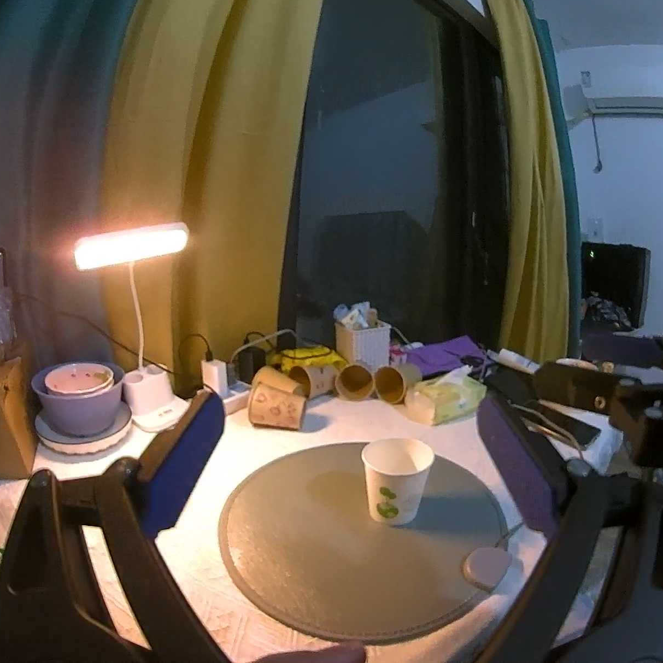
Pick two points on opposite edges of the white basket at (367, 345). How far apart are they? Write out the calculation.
Actual size ~ 11.8 cm
Opposite edges: (336, 346), (389, 346)
Size in the image = 389 - 336 = 53 px
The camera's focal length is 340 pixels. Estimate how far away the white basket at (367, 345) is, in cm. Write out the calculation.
Distance from the camera = focal length * actual size / size in the image = 340 * 11.8 / 53 = 75.7 cm
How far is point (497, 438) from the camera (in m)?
0.10
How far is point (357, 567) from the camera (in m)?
0.24
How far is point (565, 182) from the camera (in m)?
1.09
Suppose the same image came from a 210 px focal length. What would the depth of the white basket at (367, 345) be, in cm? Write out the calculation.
Distance from the camera = focal length * actual size / size in the image = 210 * 11.8 / 53 = 46.8 cm
